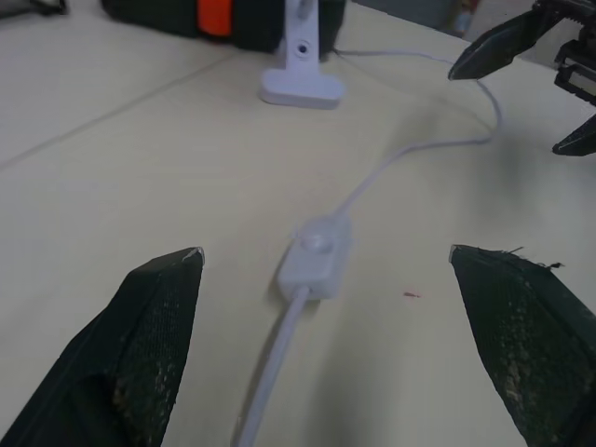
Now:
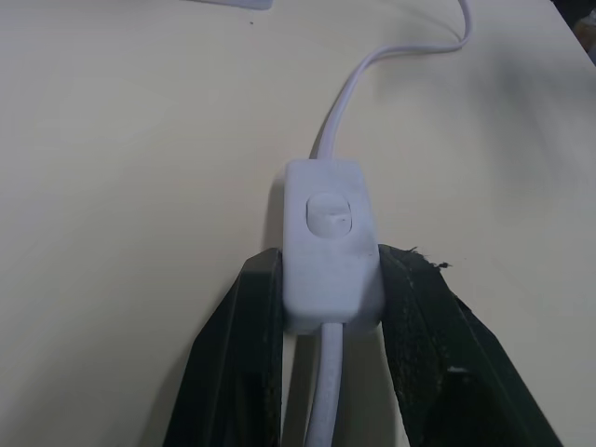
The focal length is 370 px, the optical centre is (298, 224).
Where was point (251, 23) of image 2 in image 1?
[320, 124]
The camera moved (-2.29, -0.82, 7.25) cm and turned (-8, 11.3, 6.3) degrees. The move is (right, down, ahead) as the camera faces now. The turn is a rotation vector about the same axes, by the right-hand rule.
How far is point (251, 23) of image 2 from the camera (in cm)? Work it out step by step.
In image 1: (320, 124)
Lens distortion: small
Corrected for the turn = (320, 124) rotated by (8, -11.3, -6.3) degrees = (231, 67)
Shift in y = 67 - 23 = 44 px
Pixels from centre = 67 - 224 = -157 px
Depth = (focal length * move down - pixels from centre * move ahead) / shift = (370 * (-0.82) - (-157) * 7.25) / 44 = (-303.4 - (-1138.25)) / 44 = 834.85 / 44 = 19.0 cm
